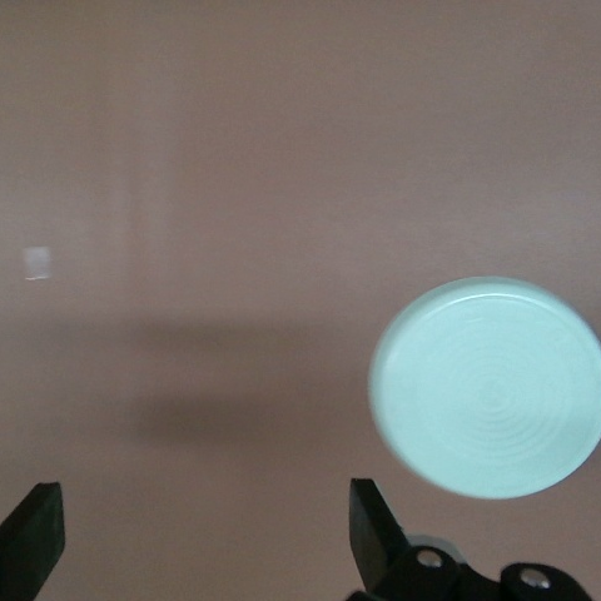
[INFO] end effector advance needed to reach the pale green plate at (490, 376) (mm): 197
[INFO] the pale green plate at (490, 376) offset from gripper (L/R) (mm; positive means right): +197
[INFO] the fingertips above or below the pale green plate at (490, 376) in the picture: below
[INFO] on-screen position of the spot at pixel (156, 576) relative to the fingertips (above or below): below
